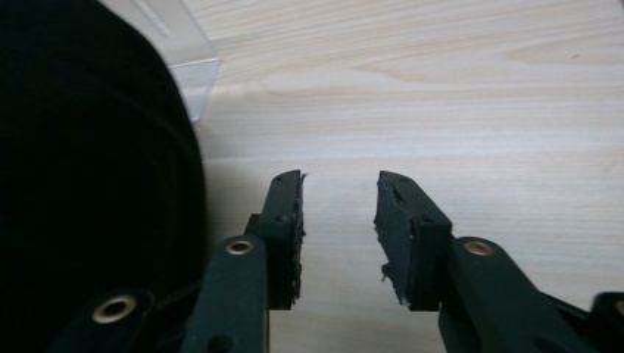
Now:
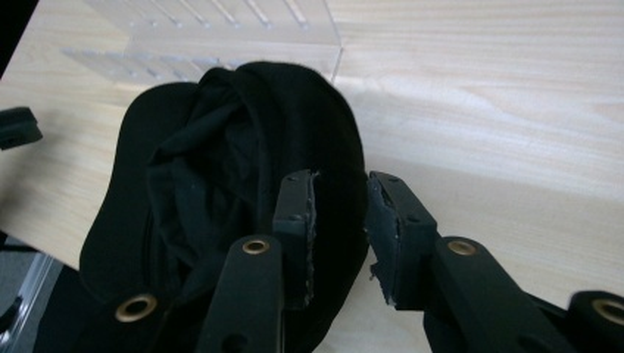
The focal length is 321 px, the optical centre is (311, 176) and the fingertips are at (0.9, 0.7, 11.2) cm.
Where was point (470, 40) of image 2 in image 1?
[355, 24]
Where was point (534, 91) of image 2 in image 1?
[434, 54]
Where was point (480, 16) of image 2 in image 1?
[362, 3]
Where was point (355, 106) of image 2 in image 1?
[234, 113]
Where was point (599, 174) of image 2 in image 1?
[537, 123]
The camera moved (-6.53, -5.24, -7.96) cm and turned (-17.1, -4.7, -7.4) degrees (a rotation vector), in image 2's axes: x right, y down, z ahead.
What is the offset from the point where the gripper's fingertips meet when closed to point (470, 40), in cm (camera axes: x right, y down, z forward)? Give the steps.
Match in image 1: (355, 24)
Lens distortion: small
Without the rotation = (355, 24) rotated by (17.1, 4.7, 7.4) degrees = (427, -111)
Shift in y = -111 − 40 = -151 px
Pixels from centre = -111 − 176 = -287 px
Depth = (focal length × move down − pixels from centre × move ahead) ÷ shift = (321 × (-5.24) − (-287) × (-7.96)) ÷ (-151) = (-1682.04 − 2284.52) ÷ (-151) = -3966.56 ÷ (-151) = 26.3 cm
Right of the camera ≈ 13.1 cm
Down from the camera ≈ -11.2 cm
Offset = (right, down, depth) − fingertips = (13.1, -11.2, 26.3) − (0.9, 0.7, 11.2) = (12.2, -11.9, 15.1) cm
Would the fingertips close on that exact spot? no
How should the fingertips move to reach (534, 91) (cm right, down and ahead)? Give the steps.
Match in image 1: (434, 54)
Lens distortion: small
Without the rotation = (434, 54) rotated by (17.1, 4.7, 7.4) degrees = (516, -58)
Shift in y = -58 − 91 = -149 px
Pixels from centre = -58 − 176 = -234 px
Depth = (focal length × move down − pixels from centre × move ahead) ÷ shift = (321 × (-5.24) − (-234) × (-7.96)) ÷ (-149) = (-1682.04 − 1862.64) ÷ (-149) = -3544.68 ÷ (-149) = 23.8 cm
Right of the camera ≈ 16.8 cm
Down from the camera ≈ -6.3 cm
Offset = (right, down, depth) − fingertips = (16.8, -6.3, 23.8) − (0.9, 0.7, 11.2) = (15.9, -7.0, 12.6) cm
Would the fingertips close on that exact spot? no
